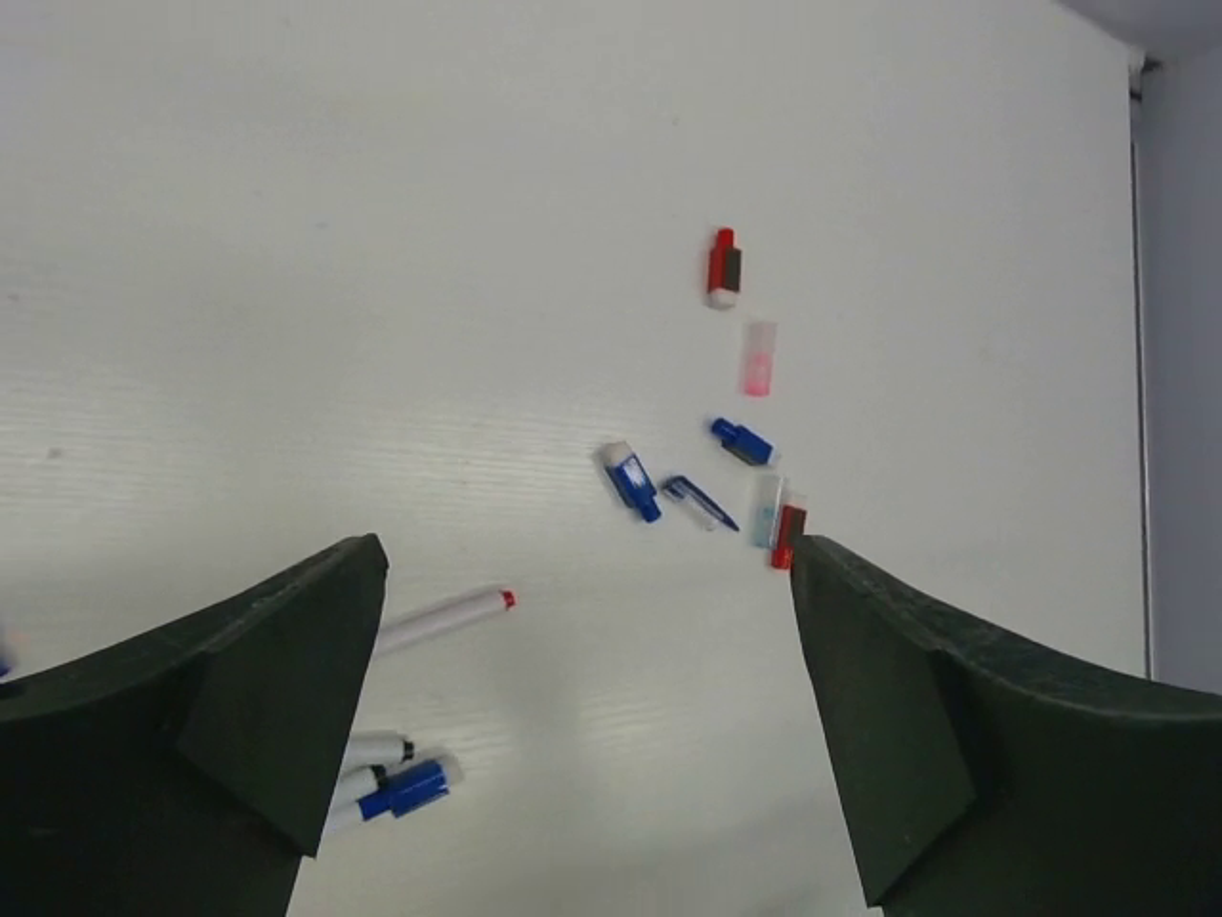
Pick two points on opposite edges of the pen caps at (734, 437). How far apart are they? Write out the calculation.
Actual size ≈ 4.0 cm
Endpoints: (711, 422), (773, 463)
Apparent size = √((773 − 711)² + (463 − 422)²) = 74 px
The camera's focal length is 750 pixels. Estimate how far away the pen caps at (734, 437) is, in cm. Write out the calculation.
Depth = focal length × actual size ÷ apparent size = 750 × 4.0 ÷ 74 = 40.5 cm
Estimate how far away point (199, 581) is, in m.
0.265
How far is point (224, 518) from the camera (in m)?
0.270
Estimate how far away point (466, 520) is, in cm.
31.5
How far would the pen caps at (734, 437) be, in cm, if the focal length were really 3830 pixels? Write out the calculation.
Depth = focal length × actual size ÷ apparent size = 3830 × 4.0 ÷ 74 = 207.0 cm
